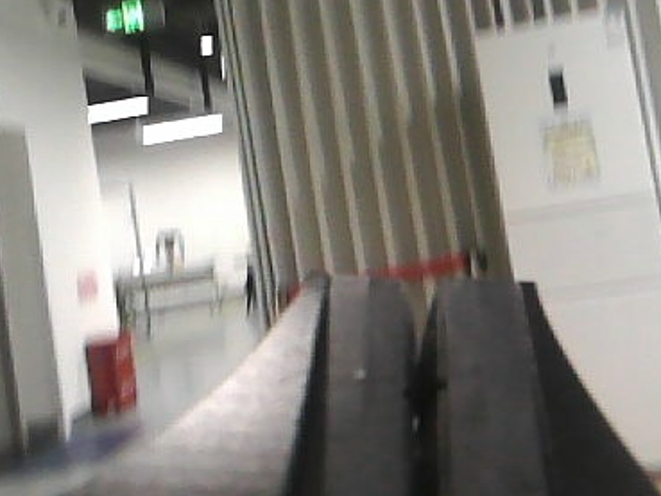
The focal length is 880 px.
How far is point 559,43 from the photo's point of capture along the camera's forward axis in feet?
10.391

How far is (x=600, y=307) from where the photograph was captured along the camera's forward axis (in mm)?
3245

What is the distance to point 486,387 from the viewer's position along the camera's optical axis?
0.297 ft

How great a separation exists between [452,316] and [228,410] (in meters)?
0.031

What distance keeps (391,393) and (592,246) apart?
3.283m

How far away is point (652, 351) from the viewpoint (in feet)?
10.571

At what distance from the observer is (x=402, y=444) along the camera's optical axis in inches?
3.32

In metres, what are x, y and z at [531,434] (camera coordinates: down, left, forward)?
(0.017, -0.019, 0.083)

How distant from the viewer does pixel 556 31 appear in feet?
10.385

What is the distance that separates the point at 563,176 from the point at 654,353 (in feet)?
2.404

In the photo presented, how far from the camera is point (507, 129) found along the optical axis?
324.7 centimetres

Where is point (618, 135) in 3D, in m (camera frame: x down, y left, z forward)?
(-0.413, -1.070, 3.161)

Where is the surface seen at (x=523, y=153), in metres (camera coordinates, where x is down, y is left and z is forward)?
(-0.353, -0.727, 3.244)

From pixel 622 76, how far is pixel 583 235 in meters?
0.614

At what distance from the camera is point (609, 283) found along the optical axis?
3.228 meters

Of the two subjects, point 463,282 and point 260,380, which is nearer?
point 260,380

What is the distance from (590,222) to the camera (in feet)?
10.565
